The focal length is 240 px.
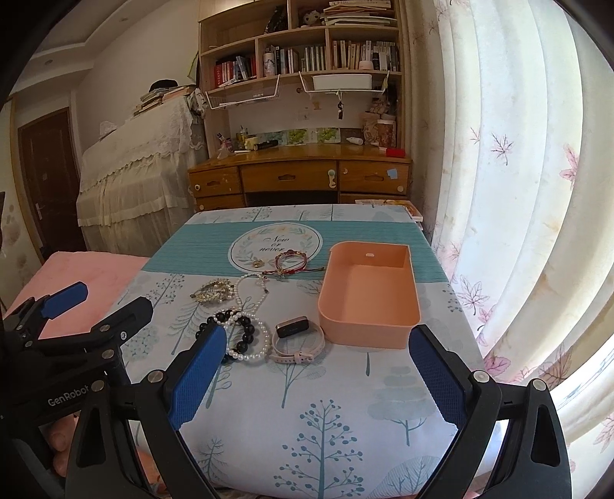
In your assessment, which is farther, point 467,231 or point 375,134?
point 375,134

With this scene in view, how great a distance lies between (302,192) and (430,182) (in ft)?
1.948

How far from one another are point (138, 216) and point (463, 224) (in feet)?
5.557

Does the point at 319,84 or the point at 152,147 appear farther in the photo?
the point at 152,147

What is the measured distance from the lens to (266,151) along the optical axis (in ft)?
4.170

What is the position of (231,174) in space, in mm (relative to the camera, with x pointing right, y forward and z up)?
(-432, 1077, 455)

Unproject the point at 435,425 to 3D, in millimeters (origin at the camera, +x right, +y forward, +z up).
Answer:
(123, 179, -168)

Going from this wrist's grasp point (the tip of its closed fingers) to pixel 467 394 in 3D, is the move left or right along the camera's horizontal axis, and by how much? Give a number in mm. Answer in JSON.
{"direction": "right", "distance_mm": 50}

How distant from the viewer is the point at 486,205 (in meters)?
0.385

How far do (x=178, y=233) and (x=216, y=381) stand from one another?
49.3 centimetres

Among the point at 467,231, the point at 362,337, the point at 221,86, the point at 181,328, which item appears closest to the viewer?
the point at 362,337

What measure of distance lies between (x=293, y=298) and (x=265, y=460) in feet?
0.776

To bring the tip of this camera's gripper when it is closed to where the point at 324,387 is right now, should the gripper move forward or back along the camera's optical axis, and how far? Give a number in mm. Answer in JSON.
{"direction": "forward", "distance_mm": 106}

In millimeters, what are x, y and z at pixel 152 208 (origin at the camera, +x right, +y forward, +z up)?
(-988, 1126, 333)

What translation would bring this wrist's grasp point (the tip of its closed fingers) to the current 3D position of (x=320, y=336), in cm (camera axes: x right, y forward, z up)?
(0.3, 16.5, -5.7)

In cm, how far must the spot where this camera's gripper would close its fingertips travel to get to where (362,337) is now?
15.3

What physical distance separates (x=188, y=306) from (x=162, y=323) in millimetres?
55

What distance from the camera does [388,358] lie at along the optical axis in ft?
0.847

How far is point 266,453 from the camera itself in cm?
17.2

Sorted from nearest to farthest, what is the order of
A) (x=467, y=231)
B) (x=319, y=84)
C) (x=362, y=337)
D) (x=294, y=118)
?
(x=362, y=337) → (x=467, y=231) → (x=319, y=84) → (x=294, y=118)

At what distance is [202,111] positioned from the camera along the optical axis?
1.054 m

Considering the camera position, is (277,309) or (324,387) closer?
(324,387)

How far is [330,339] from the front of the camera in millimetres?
281

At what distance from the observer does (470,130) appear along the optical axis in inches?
17.46

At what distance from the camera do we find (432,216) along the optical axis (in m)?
0.840

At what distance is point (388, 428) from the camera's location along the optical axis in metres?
0.187

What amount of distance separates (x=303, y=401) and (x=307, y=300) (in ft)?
0.520
